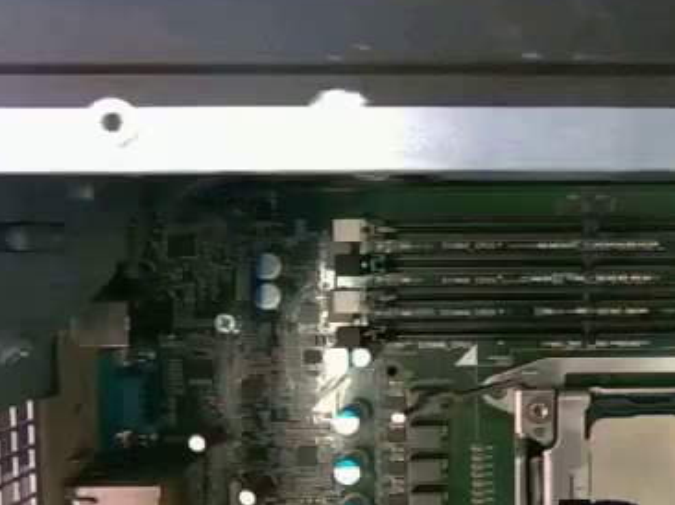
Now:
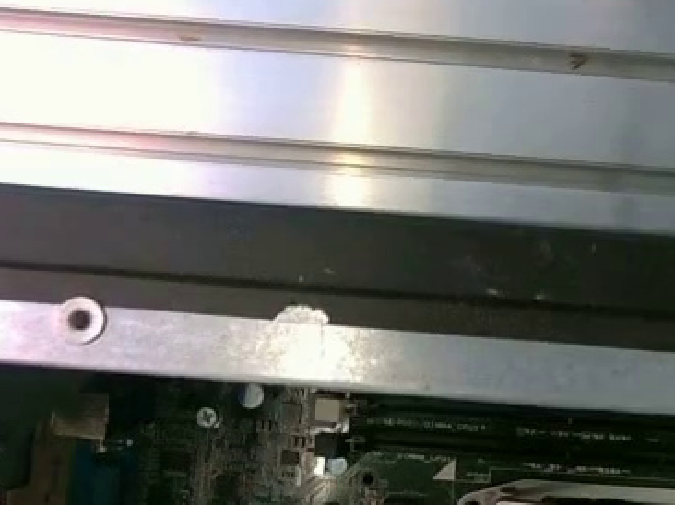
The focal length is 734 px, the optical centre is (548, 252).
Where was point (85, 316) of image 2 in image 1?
moved
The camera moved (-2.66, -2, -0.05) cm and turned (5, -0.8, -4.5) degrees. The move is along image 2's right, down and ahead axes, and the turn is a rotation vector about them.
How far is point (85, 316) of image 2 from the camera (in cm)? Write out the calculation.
Same point in image 1: it moved, so can't triangulate
Depth by eye: about 7.7 cm
